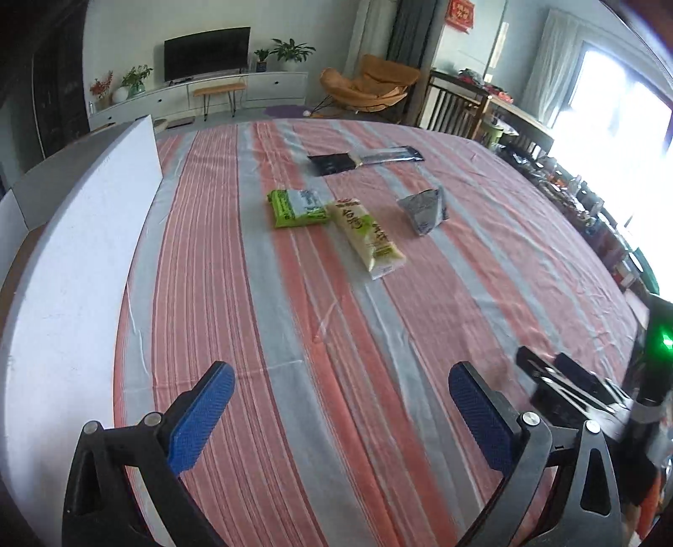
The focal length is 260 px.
| real distance the green packet at x=297, y=207 to the point at x=505, y=387 | 249 mm. |
| estimated depth of the point at x=322, y=442 | 133 mm. |
| the grey triangular pouch at x=425, y=209 camera depth | 252 mm. |
| viewer distance to the point at x=323, y=189 | 289 mm. |
| more distant of the striped tablecloth at x=337, y=320 / the green packet at x=297, y=207 | The green packet. |
| the pale yellow long packet at x=368, y=238 to the striped tablecloth at x=337, y=320 dist | 83 mm. |
